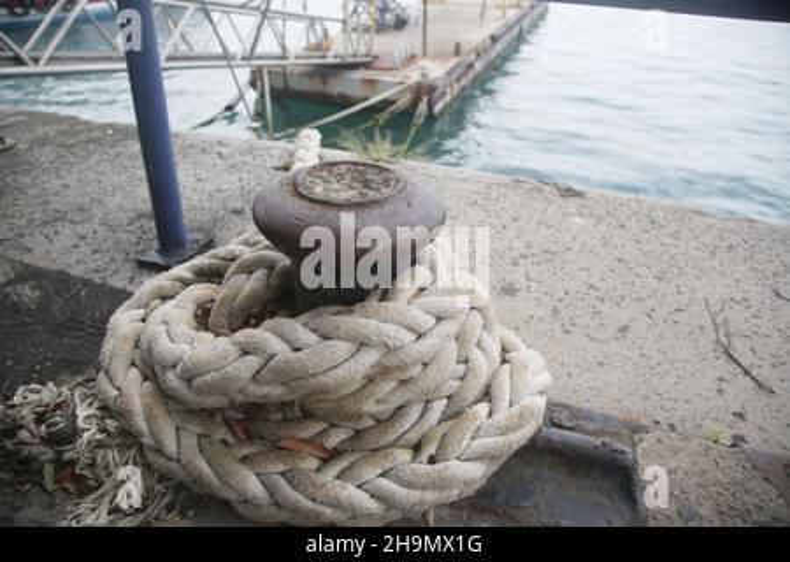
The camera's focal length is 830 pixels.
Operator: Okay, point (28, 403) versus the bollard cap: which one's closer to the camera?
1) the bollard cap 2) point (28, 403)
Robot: 1
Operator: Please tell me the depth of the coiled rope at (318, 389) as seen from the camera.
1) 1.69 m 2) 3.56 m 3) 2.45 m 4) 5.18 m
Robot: 1
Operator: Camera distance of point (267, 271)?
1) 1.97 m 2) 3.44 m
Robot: 1
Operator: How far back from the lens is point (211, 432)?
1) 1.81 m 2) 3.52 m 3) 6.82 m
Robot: 1
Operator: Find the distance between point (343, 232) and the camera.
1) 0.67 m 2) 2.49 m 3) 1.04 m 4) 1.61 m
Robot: 4
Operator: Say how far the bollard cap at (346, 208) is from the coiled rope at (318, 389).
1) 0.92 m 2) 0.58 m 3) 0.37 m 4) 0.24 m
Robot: 3
